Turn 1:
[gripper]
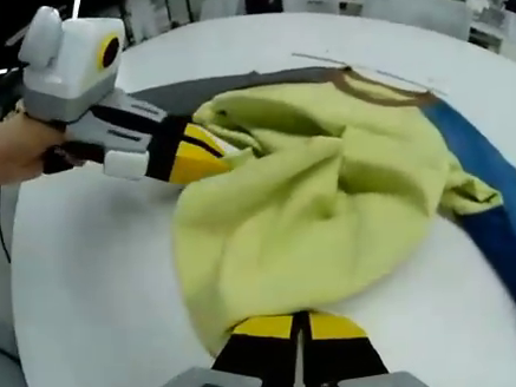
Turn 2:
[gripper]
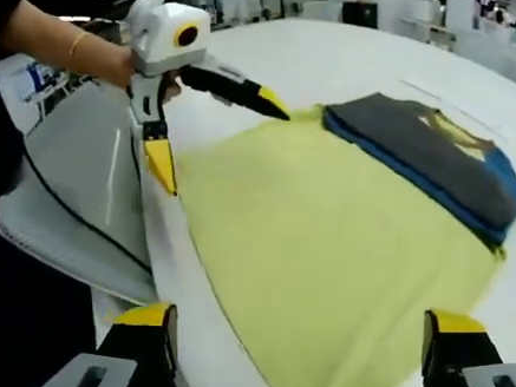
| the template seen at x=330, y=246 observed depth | 8.3 inches |
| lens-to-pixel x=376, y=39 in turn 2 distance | 33.2 inches |
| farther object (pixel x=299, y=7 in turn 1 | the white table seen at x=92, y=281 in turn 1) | Pixel x=299, y=7 in turn 1 |
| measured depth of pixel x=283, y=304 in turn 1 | 3.9 inches |
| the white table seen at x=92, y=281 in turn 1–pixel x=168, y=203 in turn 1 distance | 3.6 inches |
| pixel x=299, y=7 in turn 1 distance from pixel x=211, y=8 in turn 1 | 55.8 inches |
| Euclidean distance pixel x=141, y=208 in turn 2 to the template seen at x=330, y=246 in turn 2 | 9.9 inches |
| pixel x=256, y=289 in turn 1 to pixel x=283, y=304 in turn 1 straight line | 0.5 inches |
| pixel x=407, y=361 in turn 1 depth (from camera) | 3.3 inches |
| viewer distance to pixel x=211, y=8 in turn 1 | 55.5 inches |
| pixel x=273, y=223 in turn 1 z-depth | 5.2 inches |
